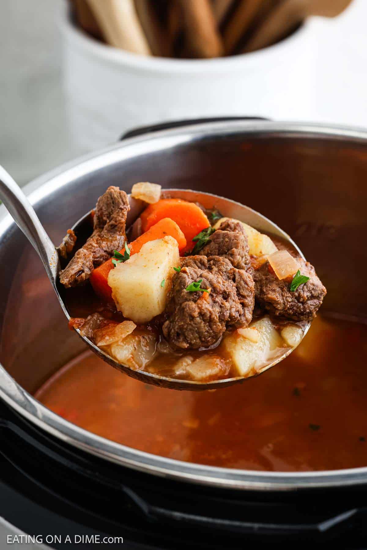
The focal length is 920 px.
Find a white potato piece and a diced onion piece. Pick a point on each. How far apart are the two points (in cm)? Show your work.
White potato piece: at (145, 279), depth: about 32.7 cm
Diced onion piece: at (113, 333), depth: about 32.9 cm
Offset across the image: about 2.2 cm
Depth offset = 32.9 - 32.7 = 0.2 cm
Straight-line distance = sqrt(offset across the image^2 + depth offset^2) = sqrt(2.2^2 + 0.2^2) = 2.2 cm
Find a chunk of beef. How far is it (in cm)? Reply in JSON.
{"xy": [99, 237], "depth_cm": 35.2}
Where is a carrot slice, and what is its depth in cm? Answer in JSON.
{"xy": [134, 248], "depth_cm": 35.2}
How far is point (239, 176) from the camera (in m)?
0.447
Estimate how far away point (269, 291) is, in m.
0.341
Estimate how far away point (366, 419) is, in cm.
42.6
